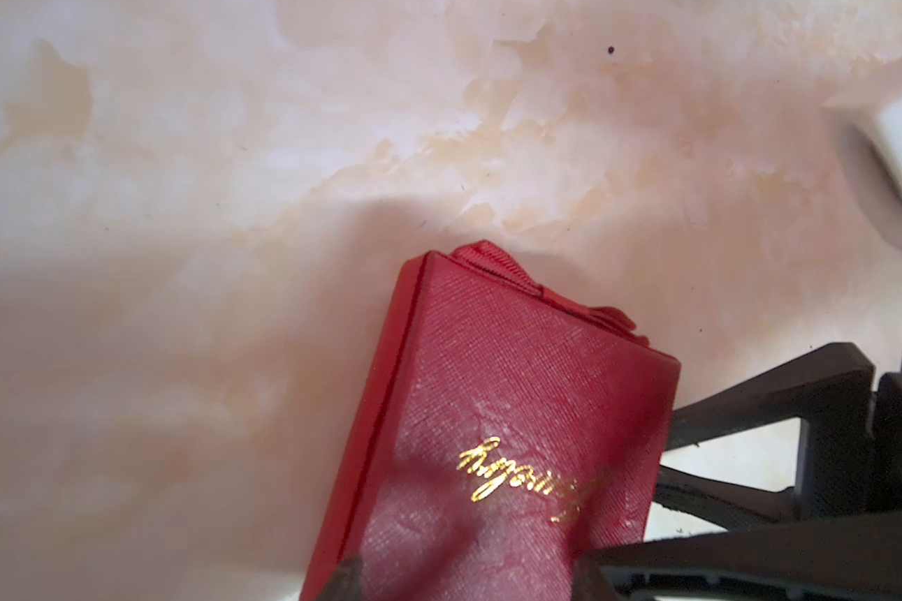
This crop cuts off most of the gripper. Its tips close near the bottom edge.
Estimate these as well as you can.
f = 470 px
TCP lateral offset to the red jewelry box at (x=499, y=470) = 0.7 cm right.
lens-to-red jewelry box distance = 10.7 cm.
